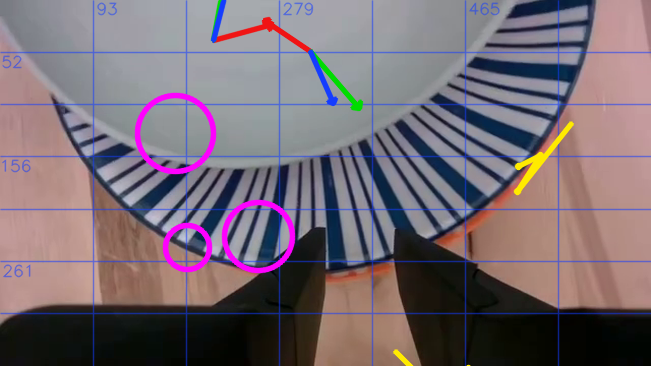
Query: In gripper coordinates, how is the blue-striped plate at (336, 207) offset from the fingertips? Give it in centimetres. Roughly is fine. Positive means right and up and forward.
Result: (-1, 0, 2)
